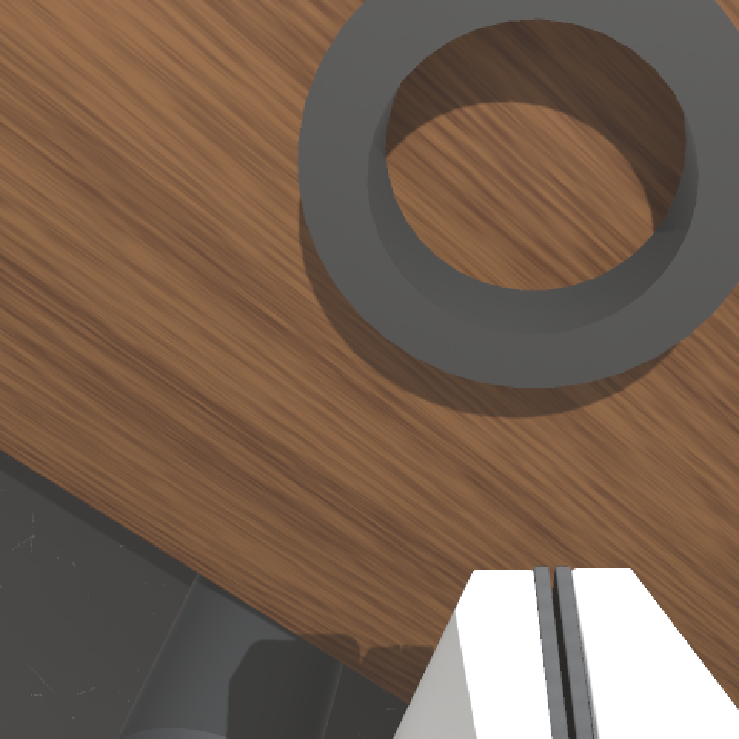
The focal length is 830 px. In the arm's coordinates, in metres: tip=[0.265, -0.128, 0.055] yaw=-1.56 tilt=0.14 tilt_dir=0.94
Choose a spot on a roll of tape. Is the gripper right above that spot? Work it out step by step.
Roll of tape: at (556, 319)
Going straight down, the gripper lands at: (559, 162)
Gap right in the picture ≈ 0.002 m
Gap up in the picture ≈ -0.036 m
Picture right, in the arm's axes = (cos(yaw), sin(yaw)) = (cos(-1.56), sin(-1.56)) = (0.011, -1.000)
Picture up, in the arm's axes = (-sin(yaw), cos(yaw)) = (1.000, 0.011)
Move = gap right * picture right + gap up * picture up = 0.002 * (0.011, -1.000) + (-0.036) * (1.000, 0.011) = (-0.036, -0.002) m
New position = tip + move = (0.265, -0.128) + (-0.036, -0.002) = (0.229, -0.130) m
Length of the move = sqrt((-0.036)^2 + (-0.002)^2) = 0.036 m
Lined up (within 0.02 m)? 0.036 >= 0.02, so no
